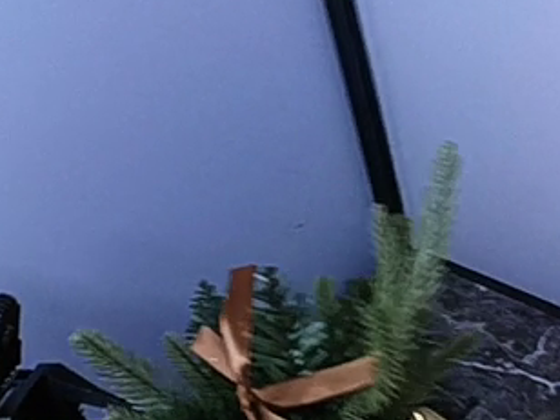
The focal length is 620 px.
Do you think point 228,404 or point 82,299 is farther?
point 82,299

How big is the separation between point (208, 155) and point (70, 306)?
24.6 cm

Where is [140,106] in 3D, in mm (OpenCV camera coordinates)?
(-161, -119, 701)

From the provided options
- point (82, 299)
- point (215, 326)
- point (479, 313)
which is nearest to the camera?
point (215, 326)

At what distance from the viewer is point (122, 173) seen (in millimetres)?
708

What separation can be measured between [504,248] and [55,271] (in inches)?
22.36

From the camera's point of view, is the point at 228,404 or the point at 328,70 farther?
the point at 328,70

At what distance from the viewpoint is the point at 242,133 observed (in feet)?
2.580

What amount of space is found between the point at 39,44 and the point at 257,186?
338mm

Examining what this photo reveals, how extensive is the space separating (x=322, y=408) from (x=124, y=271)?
52.8 centimetres

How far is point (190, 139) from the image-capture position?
747 mm

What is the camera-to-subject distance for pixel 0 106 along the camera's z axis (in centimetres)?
60.9

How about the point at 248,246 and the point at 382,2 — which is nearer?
the point at 382,2

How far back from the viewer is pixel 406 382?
0.251 m

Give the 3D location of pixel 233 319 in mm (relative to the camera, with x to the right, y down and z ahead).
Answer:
(-20, 46, 264)

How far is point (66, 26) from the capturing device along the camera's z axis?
628 millimetres

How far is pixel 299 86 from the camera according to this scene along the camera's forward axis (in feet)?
2.683

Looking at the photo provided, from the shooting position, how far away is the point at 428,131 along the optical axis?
0.813m

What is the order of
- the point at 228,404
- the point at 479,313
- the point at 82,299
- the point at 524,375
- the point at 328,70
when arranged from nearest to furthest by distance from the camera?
the point at 228,404
the point at 524,375
the point at 82,299
the point at 479,313
the point at 328,70

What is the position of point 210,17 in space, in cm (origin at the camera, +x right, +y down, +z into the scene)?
(-8.7, -22.9, 72.0)

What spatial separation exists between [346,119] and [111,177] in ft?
1.144

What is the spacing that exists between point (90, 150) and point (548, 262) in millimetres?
570

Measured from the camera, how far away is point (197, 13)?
2.333ft
